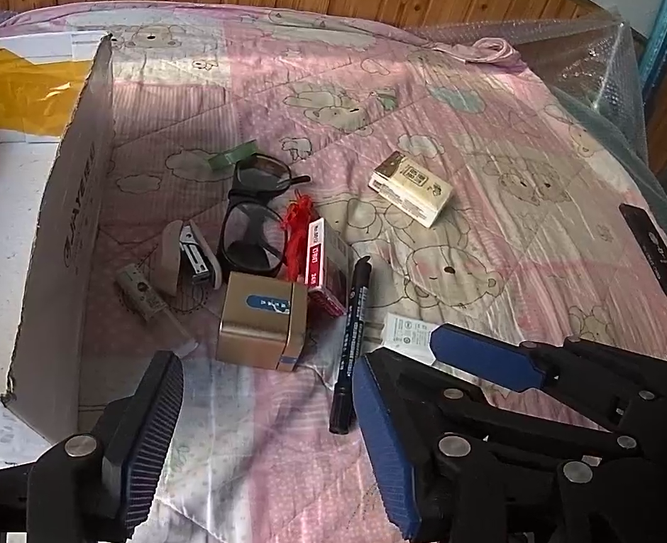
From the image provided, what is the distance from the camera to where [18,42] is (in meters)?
0.257

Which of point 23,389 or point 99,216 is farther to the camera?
point 99,216

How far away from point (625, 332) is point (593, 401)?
14.26 inches

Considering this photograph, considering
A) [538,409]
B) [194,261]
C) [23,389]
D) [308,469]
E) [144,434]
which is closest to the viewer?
[144,434]

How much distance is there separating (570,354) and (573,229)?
412mm

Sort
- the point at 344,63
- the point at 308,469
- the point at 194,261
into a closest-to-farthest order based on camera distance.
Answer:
the point at 308,469
the point at 194,261
the point at 344,63

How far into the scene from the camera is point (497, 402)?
323 mm

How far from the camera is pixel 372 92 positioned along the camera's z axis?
0.554 metres

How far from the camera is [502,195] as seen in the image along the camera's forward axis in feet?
1.627

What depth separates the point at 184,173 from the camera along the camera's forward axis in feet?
1.222

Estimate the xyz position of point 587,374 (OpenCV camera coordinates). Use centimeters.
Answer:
(10.6, 4.3, 15.5)

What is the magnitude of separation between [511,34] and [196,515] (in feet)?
3.064

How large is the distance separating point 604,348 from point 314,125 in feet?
1.274

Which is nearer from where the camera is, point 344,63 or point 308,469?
point 308,469

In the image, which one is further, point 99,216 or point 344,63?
point 344,63

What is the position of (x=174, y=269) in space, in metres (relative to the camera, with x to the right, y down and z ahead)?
(-0.109, -0.001, 0.287)

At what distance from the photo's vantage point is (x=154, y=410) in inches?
3.45

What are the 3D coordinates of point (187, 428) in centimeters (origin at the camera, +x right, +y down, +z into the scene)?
(-8.8, 9.9, 24.8)

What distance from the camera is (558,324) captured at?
393 mm

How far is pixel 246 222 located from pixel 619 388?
0.985 ft

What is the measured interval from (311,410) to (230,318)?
0.279 ft

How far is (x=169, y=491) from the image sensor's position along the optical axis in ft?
0.719

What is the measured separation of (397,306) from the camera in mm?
351
